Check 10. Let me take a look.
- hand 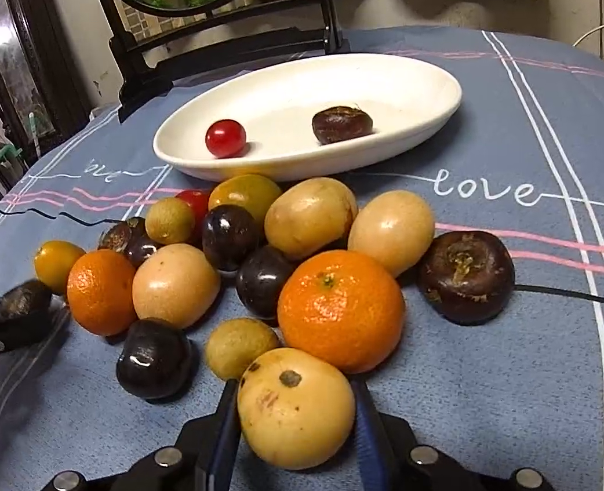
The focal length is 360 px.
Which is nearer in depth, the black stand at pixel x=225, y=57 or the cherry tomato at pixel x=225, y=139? the cherry tomato
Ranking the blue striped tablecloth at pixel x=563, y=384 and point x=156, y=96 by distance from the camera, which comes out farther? point x=156, y=96
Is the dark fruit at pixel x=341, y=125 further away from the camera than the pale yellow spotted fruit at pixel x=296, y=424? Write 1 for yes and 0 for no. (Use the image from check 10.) 1
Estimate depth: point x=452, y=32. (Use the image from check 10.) approximately 18.1 inches
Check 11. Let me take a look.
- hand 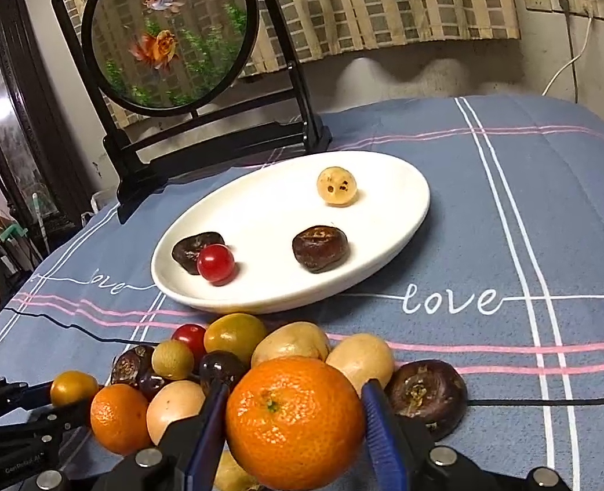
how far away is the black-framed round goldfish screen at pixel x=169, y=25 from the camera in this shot approximately 17.0 inches
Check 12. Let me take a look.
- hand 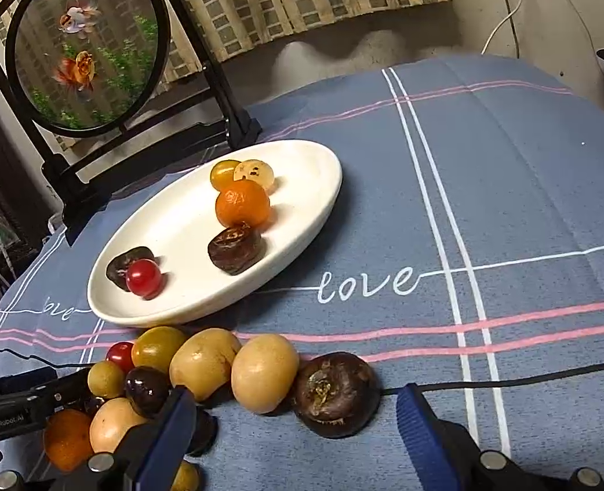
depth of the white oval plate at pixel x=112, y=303 approximately 11.0 inches
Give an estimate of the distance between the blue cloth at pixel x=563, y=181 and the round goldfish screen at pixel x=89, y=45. approximately 23.2 inches
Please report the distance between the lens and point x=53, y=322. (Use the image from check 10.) approximately 7.5 inches
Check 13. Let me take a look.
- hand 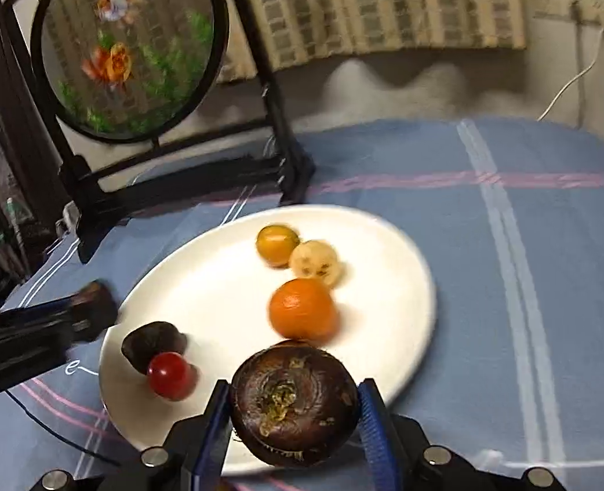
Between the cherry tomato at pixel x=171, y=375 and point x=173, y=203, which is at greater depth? point x=173, y=203
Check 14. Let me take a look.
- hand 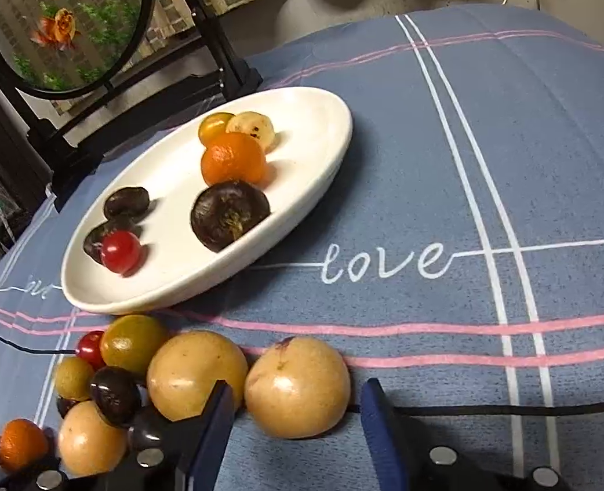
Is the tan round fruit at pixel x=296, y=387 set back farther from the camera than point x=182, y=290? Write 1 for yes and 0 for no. 0
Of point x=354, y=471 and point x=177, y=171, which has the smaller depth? point x=354, y=471
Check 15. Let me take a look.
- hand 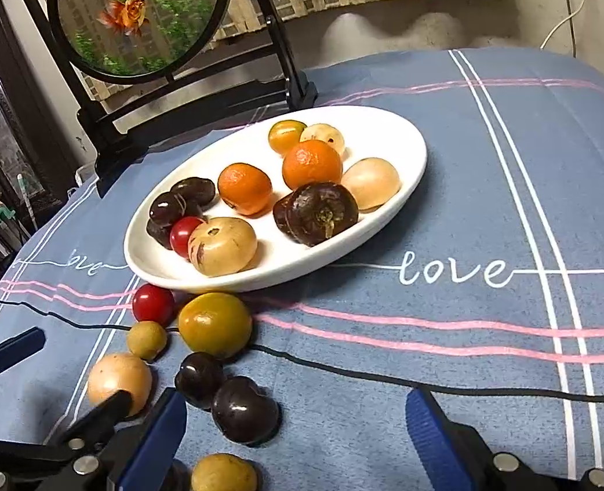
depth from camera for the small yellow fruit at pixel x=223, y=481 approximately 4.8 inches
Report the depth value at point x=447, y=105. approximately 13.0 inches
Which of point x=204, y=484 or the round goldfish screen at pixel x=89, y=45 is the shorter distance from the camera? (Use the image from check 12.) point x=204, y=484
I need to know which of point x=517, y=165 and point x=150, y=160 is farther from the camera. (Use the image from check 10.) point x=150, y=160
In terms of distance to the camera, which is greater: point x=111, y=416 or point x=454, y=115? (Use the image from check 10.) point x=454, y=115
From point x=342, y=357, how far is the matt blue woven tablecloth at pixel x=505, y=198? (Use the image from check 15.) approximately 6.0 inches
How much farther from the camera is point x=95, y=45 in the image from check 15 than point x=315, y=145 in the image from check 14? 6.2 inches
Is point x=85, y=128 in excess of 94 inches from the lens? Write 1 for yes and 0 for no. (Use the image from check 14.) 0
